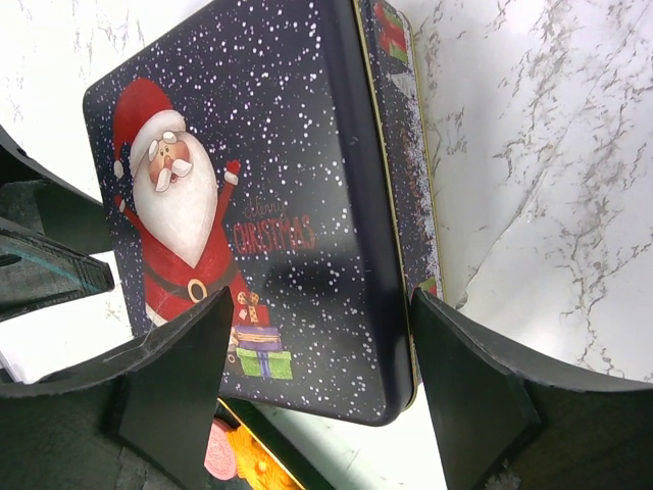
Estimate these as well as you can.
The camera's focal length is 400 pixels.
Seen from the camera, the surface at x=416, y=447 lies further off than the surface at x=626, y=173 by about 2.5 in.
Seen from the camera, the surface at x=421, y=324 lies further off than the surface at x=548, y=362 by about 2.0 in.
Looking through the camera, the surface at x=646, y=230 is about 5.8 in away.
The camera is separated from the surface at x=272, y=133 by 5.5 in.
